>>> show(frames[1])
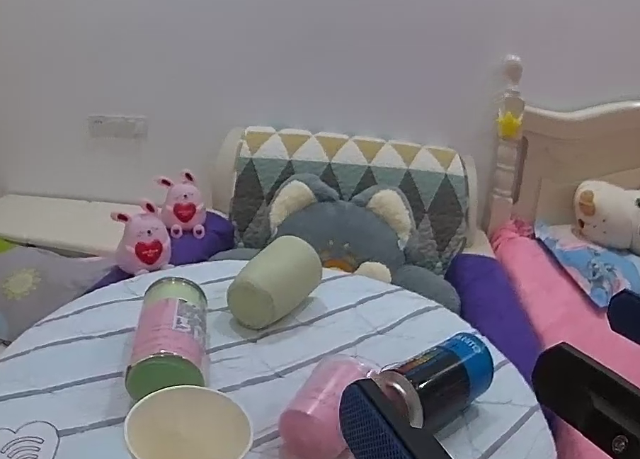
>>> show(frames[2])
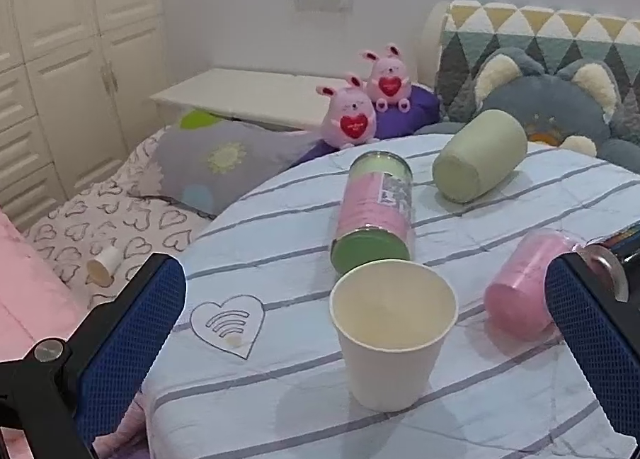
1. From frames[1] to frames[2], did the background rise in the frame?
yes
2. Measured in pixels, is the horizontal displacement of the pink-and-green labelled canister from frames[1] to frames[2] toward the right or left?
right
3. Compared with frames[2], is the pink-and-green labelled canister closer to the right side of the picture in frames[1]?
no
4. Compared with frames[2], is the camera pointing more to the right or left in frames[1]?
right
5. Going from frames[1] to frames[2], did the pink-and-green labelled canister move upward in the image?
yes
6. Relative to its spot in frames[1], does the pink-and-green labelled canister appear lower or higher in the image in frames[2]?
higher
